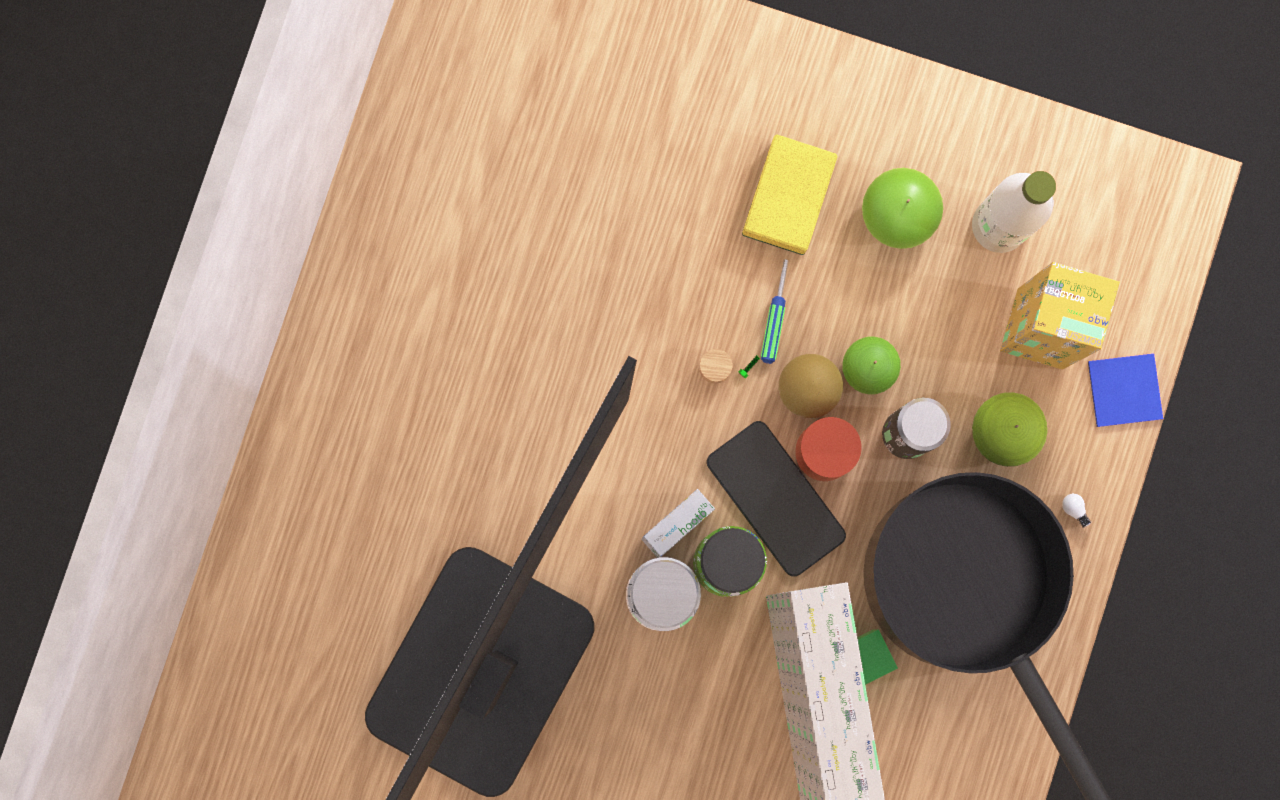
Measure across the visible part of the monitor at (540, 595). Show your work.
Real size ≈ 16.0 cm
Edge pixels: (458, 550), (594, 624)
Apparent size = sqrt((594 - 458)^2 + (624 - 550)^2) = 155 px
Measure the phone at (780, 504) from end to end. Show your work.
Real size ≈ 15.6 cm
Edge pixels: (731, 438), (820, 558)
Apparent size = sqrt((820 - 731)^2 + (558 - 438)^2) = 149 px
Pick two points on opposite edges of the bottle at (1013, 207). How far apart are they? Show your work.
Real size ≈ 5.9 cm
Edge pixels: (995, 188), (1036, 230)
Apparent size = sqrt((1036 - 995)^2 + (230 - 188)^2) = 59 px
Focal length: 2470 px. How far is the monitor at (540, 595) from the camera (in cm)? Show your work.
Distance from the camera = focal length * real size / apparent size = 2470 * 16.0 / 155 = 255.0 cm
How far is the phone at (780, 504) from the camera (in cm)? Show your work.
Distance from the camera = focal length * real size / apparent size = 2470 * 15.6 / 149 = 258.6 cm
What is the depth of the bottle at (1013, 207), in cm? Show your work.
Distance from the camera = focal length * real size / apparent size = 2470 * 5.9 / 59 = 247.0 cm
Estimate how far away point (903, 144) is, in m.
2.612
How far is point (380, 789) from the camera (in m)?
2.539
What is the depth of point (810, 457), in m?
2.511
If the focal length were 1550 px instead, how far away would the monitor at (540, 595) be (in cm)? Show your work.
Distance from the camera = focal length * real size / apparent size = 1550 * 16.0 / 155 = 160.0 cm
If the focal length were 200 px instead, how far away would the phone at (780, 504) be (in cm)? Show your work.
Distance from the camera = focal length * real size / apparent size = 200 * 15.6 / 149 = 20.9 cm
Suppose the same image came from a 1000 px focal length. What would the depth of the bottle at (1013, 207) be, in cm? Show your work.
Distance from the camera = focal length * real size / apparent size = 1000 * 5.9 / 59 = 100.0 cm
